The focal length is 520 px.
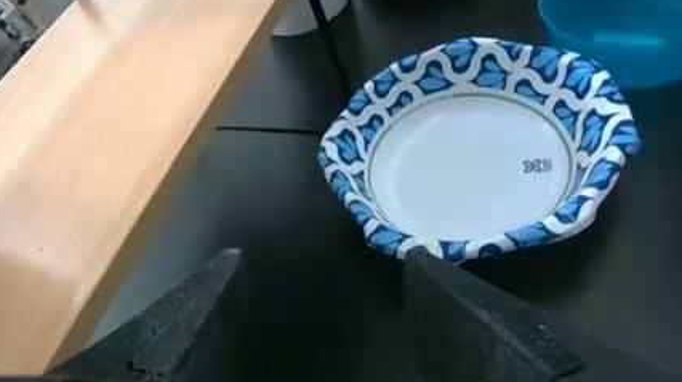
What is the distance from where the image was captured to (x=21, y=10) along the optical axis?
3.183 metres

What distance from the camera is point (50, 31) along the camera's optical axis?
1.175 ft

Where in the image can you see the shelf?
(96, 128)

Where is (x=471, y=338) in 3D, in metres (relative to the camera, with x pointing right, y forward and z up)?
(0.019, 0.079, -0.022)

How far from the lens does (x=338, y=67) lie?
36.6 cm

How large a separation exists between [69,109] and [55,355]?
0.517ft

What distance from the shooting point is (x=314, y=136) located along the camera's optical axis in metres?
0.428

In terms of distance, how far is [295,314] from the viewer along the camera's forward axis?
329 mm

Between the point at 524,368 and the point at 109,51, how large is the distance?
0.314m

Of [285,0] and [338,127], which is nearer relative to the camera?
[285,0]

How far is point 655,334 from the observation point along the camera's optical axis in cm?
27.2

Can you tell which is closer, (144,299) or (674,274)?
(674,274)

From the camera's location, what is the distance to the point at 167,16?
1.033 feet

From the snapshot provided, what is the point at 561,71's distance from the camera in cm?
35.3

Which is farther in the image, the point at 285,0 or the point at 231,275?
the point at 285,0

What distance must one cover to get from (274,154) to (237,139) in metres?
0.045

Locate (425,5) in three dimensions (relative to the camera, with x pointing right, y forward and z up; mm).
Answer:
(78, 500, 176)

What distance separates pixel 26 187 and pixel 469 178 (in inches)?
10.49
